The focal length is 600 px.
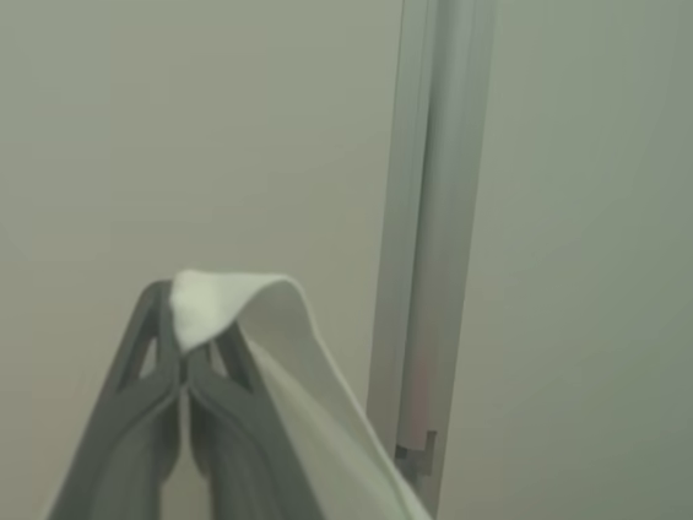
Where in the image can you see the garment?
[337,453]

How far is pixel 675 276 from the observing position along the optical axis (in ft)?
1.868

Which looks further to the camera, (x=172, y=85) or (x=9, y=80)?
(x=172, y=85)

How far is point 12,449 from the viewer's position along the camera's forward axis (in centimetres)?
30.6

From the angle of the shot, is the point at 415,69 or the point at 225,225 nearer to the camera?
the point at 225,225

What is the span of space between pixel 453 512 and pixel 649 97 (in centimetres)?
35.4

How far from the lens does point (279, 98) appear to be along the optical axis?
37.9 centimetres

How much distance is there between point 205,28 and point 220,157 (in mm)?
77

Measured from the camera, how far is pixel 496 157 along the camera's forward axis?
0.472m

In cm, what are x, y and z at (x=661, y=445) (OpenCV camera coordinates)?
(26.1, 15.8, 58.0)

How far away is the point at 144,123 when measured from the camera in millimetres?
334

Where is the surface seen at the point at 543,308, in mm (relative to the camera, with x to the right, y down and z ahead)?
(145, 37, 507)

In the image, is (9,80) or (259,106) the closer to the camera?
(9,80)

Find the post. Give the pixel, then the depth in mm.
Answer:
(440, 134), 450 mm

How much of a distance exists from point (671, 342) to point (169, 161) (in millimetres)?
451

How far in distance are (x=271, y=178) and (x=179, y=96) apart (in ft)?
0.253

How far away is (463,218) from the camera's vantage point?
46.6 centimetres

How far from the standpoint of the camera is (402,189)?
1.445 ft

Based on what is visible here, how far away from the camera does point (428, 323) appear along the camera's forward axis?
459 mm
